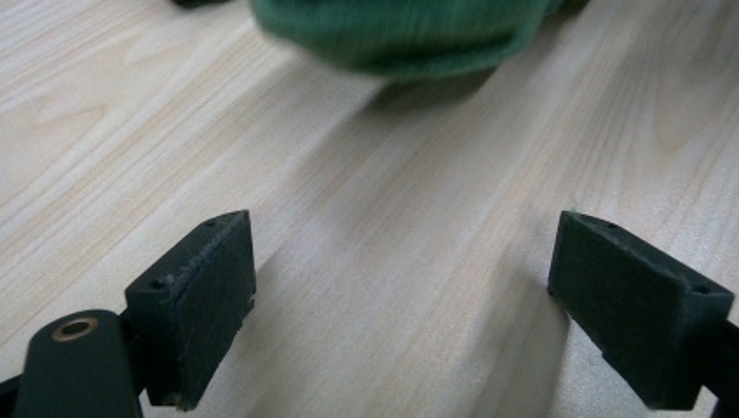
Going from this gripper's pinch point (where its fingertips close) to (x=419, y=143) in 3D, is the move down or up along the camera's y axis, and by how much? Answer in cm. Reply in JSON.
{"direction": "up", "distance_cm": 2.9}

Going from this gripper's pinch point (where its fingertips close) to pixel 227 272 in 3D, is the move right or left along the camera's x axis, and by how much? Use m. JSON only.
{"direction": "left", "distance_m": 0.037}

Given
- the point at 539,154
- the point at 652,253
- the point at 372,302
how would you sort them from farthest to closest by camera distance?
the point at 539,154 → the point at 372,302 → the point at 652,253

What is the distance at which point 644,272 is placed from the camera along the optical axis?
61 mm

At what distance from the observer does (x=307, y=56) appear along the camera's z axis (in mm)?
146

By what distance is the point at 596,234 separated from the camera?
0.074 meters

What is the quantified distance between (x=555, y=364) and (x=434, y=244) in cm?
4.3

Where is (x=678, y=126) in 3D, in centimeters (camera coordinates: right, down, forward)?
(10.7, -2.9, 13.0)

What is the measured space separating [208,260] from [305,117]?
7.9cm

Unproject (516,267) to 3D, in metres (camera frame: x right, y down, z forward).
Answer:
(0.041, 0.016, 0.106)

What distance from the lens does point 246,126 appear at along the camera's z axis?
13.0 cm

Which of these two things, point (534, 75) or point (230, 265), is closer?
point (230, 265)

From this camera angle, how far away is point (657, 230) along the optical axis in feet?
0.365

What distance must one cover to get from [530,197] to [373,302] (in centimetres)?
5.8

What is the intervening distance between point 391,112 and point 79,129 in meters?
0.107

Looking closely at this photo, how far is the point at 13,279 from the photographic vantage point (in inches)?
4.08

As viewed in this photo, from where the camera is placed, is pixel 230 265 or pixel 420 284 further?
pixel 420 284

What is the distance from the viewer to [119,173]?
4.74 inches

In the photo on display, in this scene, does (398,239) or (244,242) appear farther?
(398,239)

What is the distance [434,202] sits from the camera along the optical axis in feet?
0.379

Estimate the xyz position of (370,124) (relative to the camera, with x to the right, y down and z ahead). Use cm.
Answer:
(0.0, -2.9, 13.0)

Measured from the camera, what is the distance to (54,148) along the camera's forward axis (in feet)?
0.410

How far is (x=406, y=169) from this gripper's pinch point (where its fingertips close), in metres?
0.022

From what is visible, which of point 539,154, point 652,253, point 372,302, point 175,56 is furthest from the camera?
point 175,56

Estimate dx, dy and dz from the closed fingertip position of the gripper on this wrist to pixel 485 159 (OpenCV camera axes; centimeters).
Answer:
(2.8, -2.4, 1.0)

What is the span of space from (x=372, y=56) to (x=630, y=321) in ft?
0.281

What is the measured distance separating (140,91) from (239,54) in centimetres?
3.8
